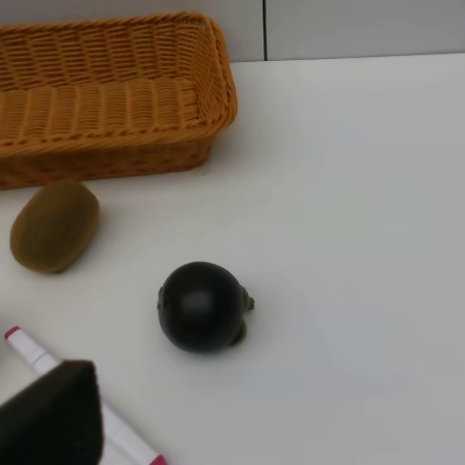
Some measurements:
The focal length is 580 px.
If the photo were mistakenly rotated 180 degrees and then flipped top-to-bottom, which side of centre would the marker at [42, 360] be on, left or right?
right
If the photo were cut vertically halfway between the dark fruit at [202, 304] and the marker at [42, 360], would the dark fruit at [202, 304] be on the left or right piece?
right
